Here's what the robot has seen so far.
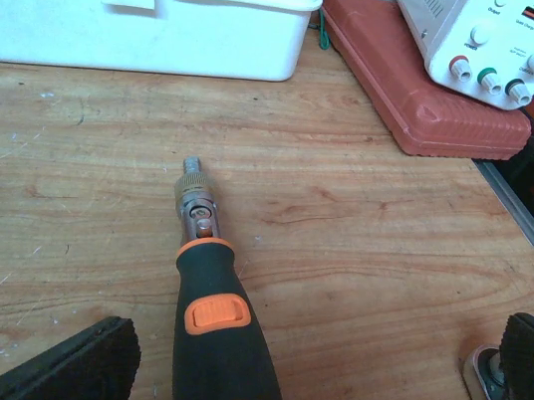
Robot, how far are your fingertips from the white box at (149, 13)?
25 cm from the fingertips.
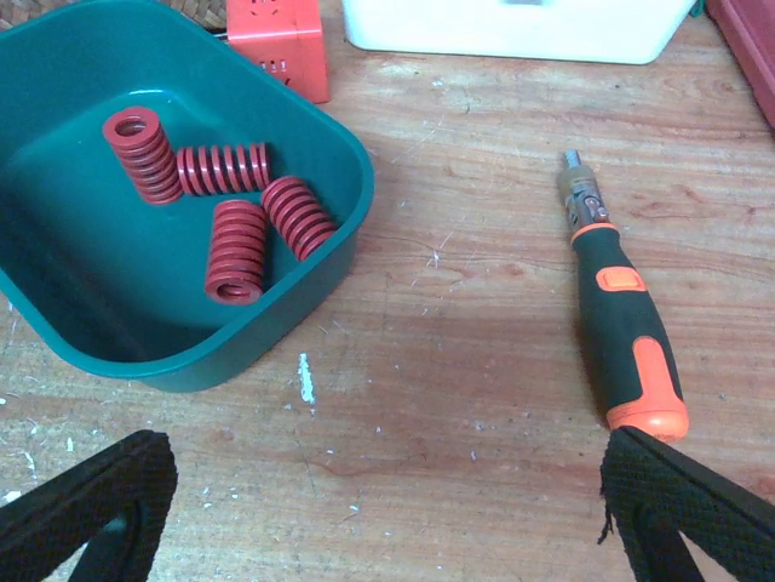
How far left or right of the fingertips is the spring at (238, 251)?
Probably 8 cm to the left.
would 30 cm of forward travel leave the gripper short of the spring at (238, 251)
no
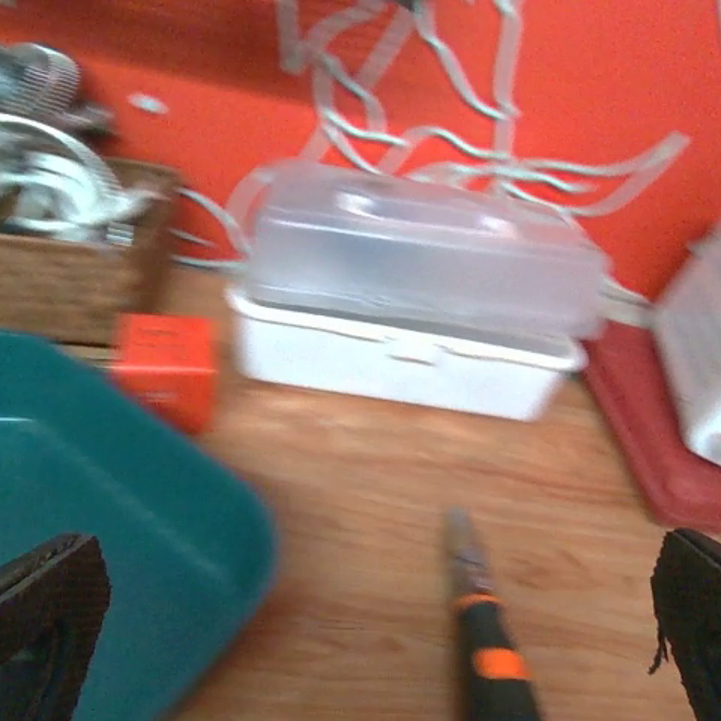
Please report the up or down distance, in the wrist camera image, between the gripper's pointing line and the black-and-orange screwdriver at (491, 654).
Around 19 cm down, I think.
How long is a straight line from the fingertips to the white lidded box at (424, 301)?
Close to 33 cm.
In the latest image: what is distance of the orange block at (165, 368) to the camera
36 cm or so.
